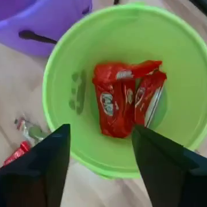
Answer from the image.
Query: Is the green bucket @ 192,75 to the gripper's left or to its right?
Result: right
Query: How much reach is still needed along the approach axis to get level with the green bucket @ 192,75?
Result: 2.9 in
